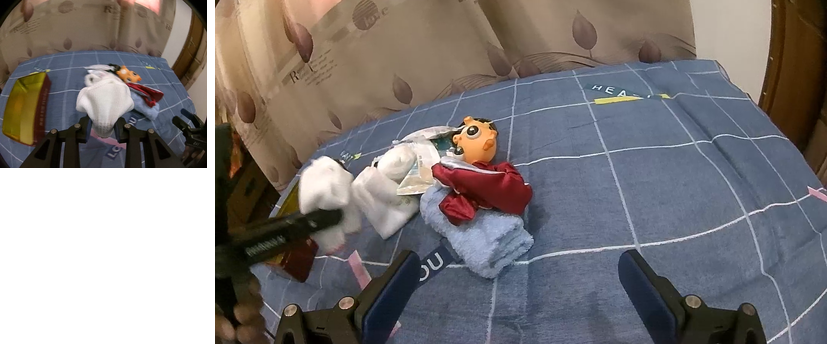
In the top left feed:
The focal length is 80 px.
Prompt: Tell me if the white sock located at (105, 99) is nearer to the camera than 4.9 inches. Yes or no?
Response: yes

Prompt: What's the depth of the surface at (102, 24) in this frame? Use inches. Roughly is fine. Leave out the unit.
Response: 12

Prompt: The surface at (106, 37): more than 9 inches from the lens or not? Yes or no?
Response: yes

Prompt: Find the distance between the white sock located at (105, 99) and the surface at (37, 66). Use inches. Roughly is fine. Leave out the unit.
Response: 17

Prompt: Quick check: how far is the surface at (106, 37) from the surface at (46, 100)? Use inches. Roughly is fine. Leave out the unit.
Response: 16

